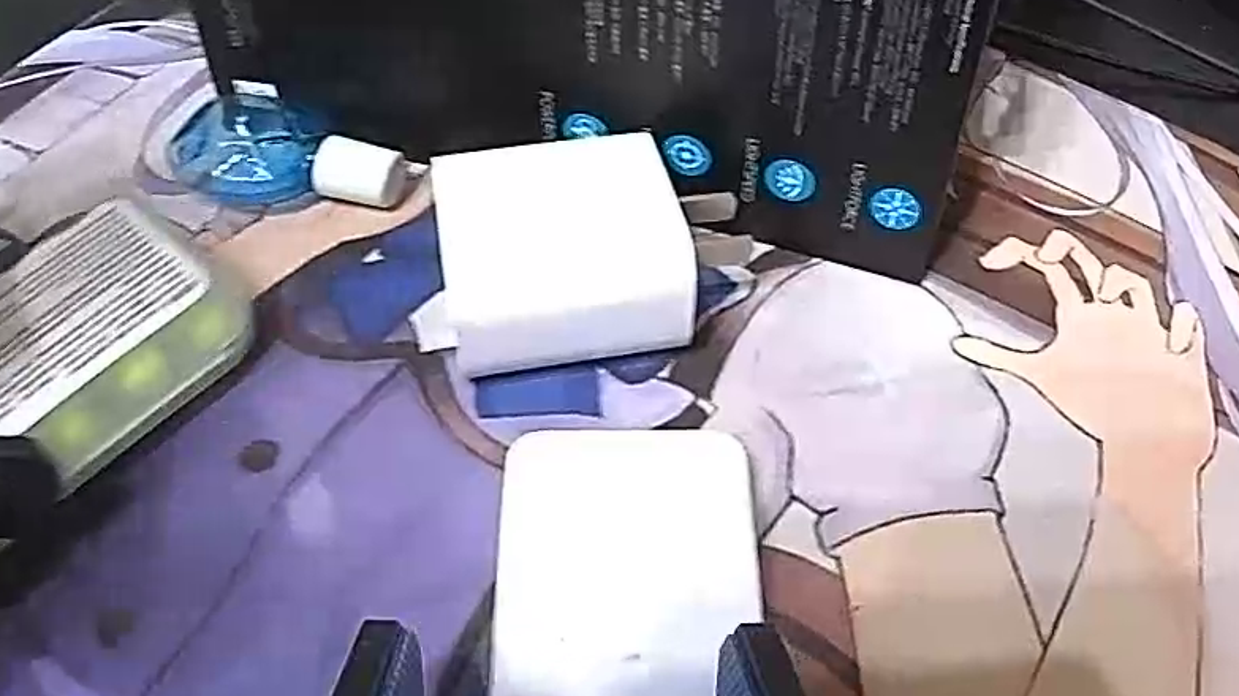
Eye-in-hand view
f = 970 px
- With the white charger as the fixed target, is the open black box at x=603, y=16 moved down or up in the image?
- down
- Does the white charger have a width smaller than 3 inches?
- yes
